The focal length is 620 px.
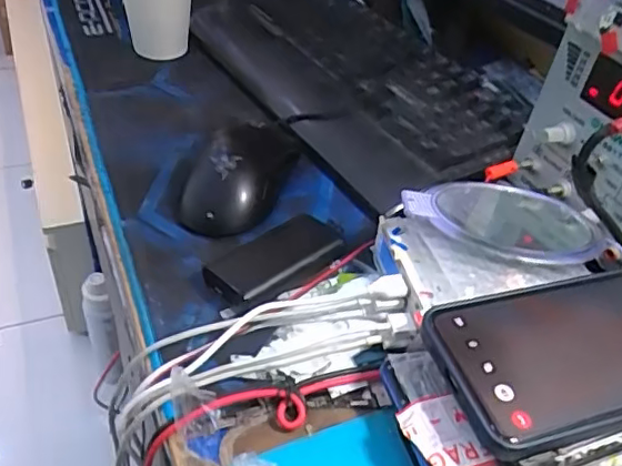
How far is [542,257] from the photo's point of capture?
350mm

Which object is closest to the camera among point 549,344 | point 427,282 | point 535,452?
point 535,452

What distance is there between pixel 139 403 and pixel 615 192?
327 mm

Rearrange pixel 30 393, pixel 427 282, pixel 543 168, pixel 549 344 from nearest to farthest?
pixel 549 344 < pixel 427 282 < pixel 543 168 < pixel 30 393

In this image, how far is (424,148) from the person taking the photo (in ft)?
1.591

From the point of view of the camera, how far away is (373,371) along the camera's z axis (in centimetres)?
34.1

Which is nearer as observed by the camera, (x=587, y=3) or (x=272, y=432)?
(x=272, y=432)

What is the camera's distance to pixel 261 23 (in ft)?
2.248

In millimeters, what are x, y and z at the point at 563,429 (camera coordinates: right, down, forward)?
(107, 84, 261)

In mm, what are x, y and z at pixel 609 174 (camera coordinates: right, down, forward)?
(200, -39, 412)

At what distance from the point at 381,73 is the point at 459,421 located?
1.231ft

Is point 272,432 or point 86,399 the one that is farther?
point 86,399

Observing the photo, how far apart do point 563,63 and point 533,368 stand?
0.243 metres

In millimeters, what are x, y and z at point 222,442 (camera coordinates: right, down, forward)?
(-45, 107, 314)

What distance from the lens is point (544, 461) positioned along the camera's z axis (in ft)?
0.873

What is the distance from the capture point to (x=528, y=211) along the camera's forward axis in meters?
0.460

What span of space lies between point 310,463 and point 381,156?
0.837 ft

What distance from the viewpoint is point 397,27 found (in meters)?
0.650

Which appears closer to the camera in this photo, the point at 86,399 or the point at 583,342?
the point at 583,342

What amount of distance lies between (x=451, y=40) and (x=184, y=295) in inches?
20.61

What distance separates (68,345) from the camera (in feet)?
4.513

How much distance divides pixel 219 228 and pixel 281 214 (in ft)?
0.149

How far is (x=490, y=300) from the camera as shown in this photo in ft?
1.032
